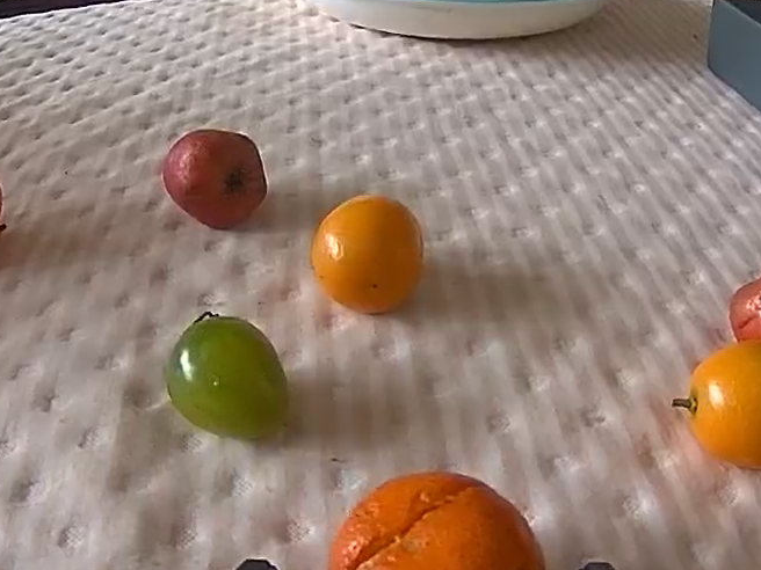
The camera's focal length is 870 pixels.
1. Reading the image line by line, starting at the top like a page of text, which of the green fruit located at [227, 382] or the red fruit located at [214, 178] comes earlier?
the red fruit
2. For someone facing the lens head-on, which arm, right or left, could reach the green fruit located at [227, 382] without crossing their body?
right
